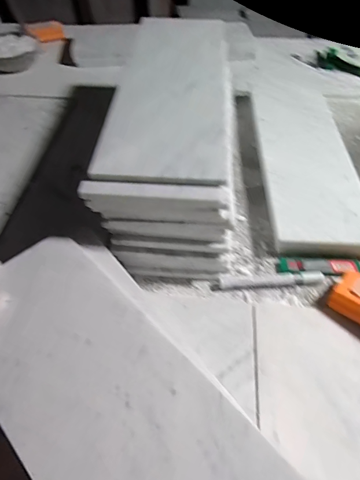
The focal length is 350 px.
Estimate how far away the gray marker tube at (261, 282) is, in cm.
48.9
